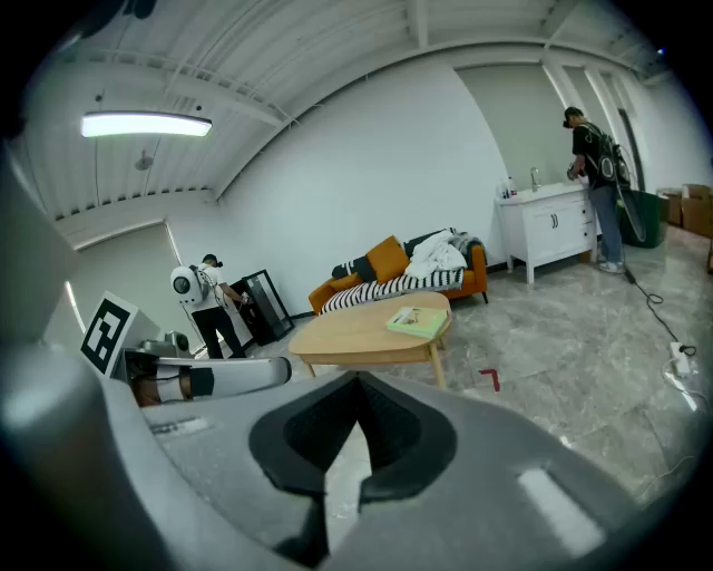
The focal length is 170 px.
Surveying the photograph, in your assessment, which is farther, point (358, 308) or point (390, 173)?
point (390, 173)

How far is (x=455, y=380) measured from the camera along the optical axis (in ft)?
2.620

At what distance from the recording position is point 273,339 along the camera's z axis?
2.386 metres

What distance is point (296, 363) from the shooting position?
5.372ft

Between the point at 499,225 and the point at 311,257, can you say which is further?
the point at 311,257

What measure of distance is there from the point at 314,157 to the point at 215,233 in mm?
2170

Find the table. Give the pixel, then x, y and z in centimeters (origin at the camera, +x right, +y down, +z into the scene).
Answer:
(348,339), at (-4.3, 25.7, 82.4)

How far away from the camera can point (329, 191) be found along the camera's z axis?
1.918m

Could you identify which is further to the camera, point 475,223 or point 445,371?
point 475,223

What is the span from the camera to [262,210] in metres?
2.334

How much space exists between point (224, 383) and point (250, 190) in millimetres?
3205

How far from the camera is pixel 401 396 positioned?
71 mm

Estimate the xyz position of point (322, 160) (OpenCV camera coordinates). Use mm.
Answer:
(-424, -1593, 1784)

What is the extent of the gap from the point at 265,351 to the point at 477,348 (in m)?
2.493

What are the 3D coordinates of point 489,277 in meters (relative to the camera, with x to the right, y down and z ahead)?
(1.484, -0.124, 1.601)

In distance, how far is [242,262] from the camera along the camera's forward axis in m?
2.795

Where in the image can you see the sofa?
(388, 258)

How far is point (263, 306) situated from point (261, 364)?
254.8 cm

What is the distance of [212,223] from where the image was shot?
2360 mm

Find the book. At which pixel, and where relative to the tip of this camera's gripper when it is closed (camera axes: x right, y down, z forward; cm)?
(419, 322), offset (26.6, 9.0, 56.0)
